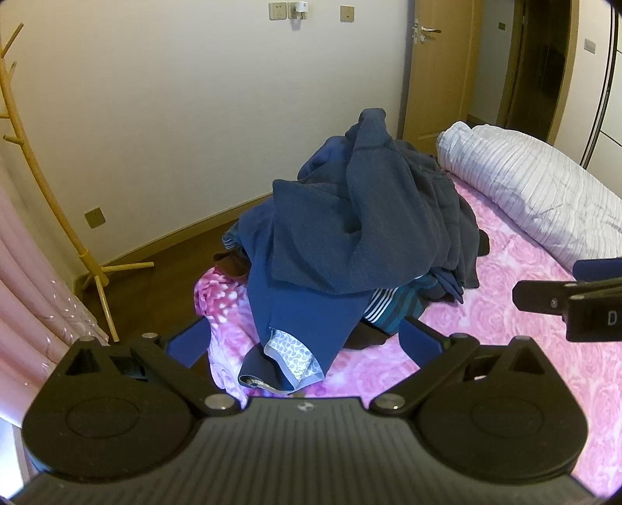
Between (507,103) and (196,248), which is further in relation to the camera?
(507,103)

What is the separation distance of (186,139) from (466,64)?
64.47 inches

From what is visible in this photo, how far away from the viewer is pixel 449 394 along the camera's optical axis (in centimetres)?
6.2

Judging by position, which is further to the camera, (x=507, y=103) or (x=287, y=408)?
(x=507, y=103)

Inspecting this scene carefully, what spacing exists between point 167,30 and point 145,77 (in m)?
0.17

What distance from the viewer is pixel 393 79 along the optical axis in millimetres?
1215

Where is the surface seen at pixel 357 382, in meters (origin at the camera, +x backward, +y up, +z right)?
(-0.346, -0.158, 0.055)

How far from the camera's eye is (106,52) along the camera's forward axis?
1.673ft

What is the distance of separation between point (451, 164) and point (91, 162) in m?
1.08

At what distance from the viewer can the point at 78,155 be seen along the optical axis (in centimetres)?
65.7

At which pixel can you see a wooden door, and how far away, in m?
[439,70], 1.228 m

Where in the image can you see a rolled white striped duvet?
(537, 194)

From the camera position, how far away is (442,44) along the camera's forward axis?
3.651ft

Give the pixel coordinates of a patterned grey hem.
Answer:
(292, 356)

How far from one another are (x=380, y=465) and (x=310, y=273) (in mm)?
279

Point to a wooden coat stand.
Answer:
[58,202]

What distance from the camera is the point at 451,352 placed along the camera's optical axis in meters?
0.08

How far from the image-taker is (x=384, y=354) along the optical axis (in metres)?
0.37

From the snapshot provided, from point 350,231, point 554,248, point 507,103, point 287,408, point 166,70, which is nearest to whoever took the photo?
point 287,408

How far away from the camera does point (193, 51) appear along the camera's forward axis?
68.5 cm

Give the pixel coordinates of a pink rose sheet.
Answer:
[505,311]

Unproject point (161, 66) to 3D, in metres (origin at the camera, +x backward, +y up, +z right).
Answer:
(-0.659, 0.596, -0.472)
